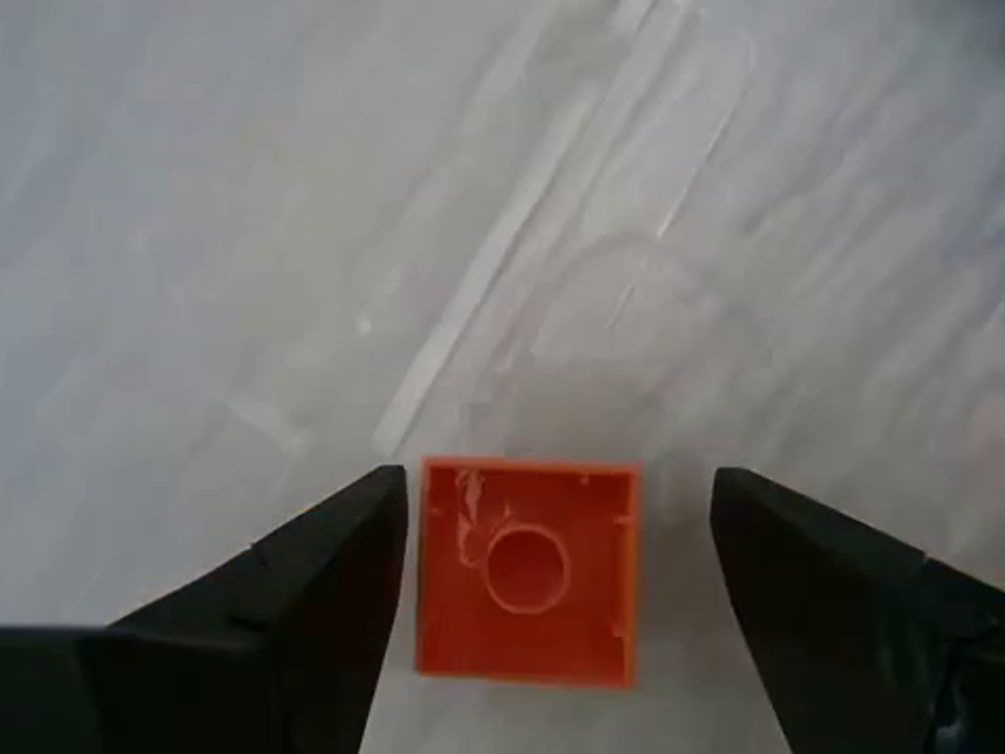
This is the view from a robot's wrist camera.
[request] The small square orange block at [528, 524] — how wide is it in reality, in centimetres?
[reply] 3.1 centimetres
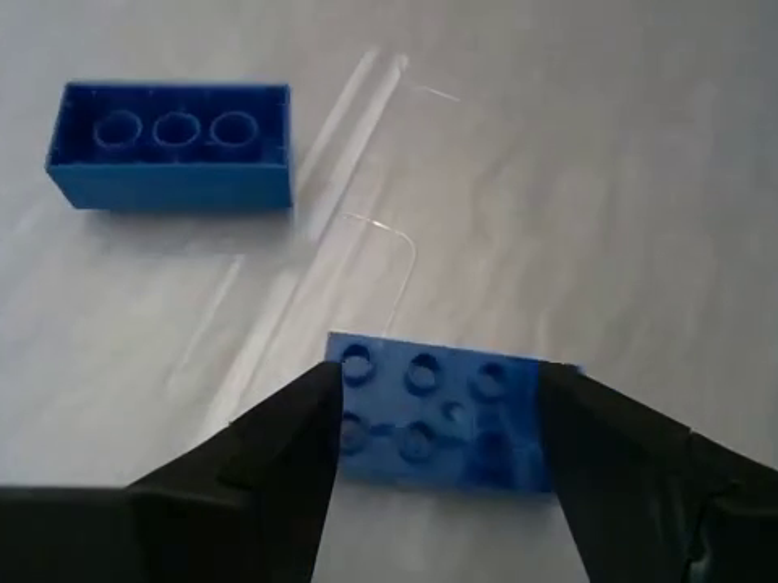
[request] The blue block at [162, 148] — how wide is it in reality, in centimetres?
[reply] 3.7 centimetres
